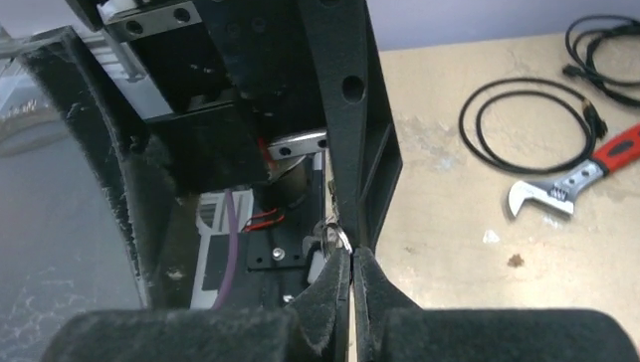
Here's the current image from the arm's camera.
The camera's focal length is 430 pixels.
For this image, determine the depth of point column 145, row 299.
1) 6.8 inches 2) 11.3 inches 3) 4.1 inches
1

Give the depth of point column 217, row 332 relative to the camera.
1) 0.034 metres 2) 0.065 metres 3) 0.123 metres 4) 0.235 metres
1

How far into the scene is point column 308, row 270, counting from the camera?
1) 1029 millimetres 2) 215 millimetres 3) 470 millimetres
3

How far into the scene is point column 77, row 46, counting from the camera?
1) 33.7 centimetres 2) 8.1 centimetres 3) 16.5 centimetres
3

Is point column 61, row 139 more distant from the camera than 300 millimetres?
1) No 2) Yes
2

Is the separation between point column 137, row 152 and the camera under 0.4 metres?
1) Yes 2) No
1

